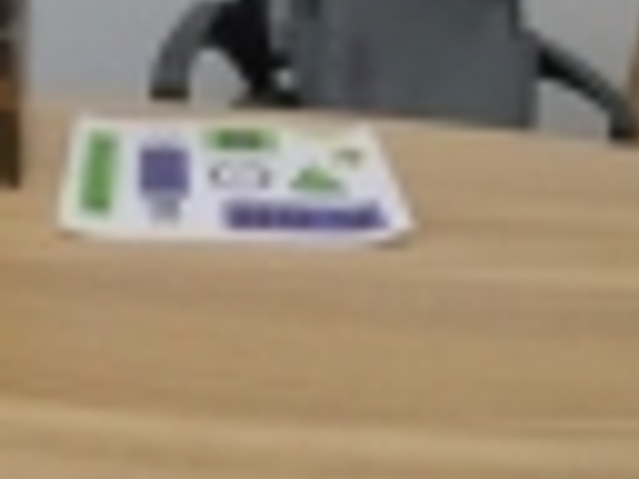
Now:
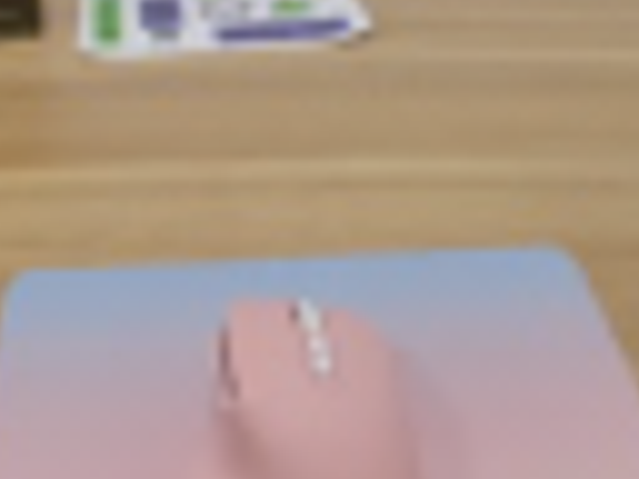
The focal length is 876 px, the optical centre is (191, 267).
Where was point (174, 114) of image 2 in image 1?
[164, 335]
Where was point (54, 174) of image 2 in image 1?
[8, 410]
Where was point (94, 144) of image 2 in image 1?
[62, 369]
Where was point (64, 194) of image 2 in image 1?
[16, 445]
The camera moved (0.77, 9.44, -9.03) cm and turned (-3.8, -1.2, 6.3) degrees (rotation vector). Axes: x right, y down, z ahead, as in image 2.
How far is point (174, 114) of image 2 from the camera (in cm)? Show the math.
Match in image 1: (164, 335)
Lens distortion: small
With the camera's turn undone = (164, 335) rotated by (3.8, 1.2, -6.3) degrees = (187, 278)
Parallax in y = 278 - 114 = 164 px
Pixels from centre = 278 - 267 = 11 px
Depth = (focal length · move down - pixels from centre · move ahead) / parallax = (876 · 9.44 - 11 · (-9.03)) / 164 = (8269.44 - (-99.33)) / 164 = 8368.77 / 164 = 51.0 cm
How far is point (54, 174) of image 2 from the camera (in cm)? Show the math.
Match in image 1: (8, 410)
Lens distortion: small
With the camera's turn undone = (8, 410) rotated by (3.8, 1.2, -6.3) degrees = (42, 368)
Parallax in y = 368 - 174 = 194 px
Pixels from centre = 368 - 267 = 101 px
Depth = (focal length · move down - pixels from centre · move ahead) / parallax = (876 · 9.44 - 101 · (-9.03)) / 194 = (8269.44 - (-912.03)) / 194 = 9181.47 / 194 = 47.3 cm
